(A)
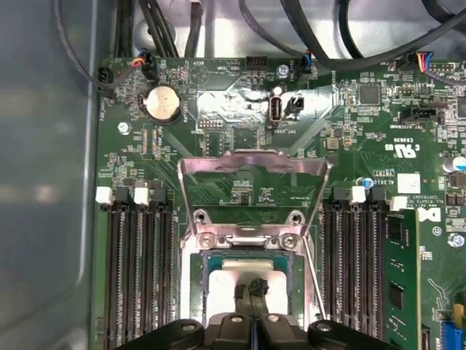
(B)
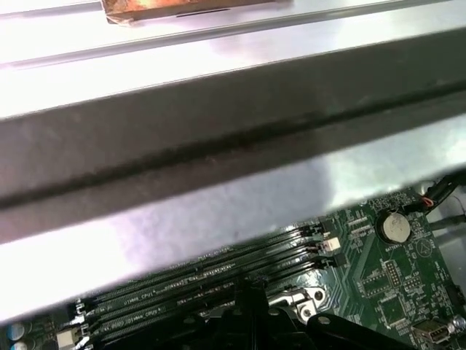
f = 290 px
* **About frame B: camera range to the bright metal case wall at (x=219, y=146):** 32 mm.
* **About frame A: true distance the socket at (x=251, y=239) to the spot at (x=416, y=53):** 137 mm.
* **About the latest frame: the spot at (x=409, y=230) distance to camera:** 194 mm.
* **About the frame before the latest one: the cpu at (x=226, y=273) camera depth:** 160 mm.
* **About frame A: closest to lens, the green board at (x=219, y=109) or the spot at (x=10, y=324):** The spot at (x=10, y=324).
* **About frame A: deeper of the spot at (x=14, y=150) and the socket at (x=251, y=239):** The socket at (x=251, y=239).
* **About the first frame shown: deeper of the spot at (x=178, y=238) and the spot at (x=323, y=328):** The spot at (x=178, y=238).
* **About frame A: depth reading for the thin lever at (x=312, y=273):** 165 mm.
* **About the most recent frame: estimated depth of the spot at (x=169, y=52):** 222 mm.
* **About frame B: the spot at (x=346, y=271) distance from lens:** 188 mm.
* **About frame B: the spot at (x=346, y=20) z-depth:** 254 mm.
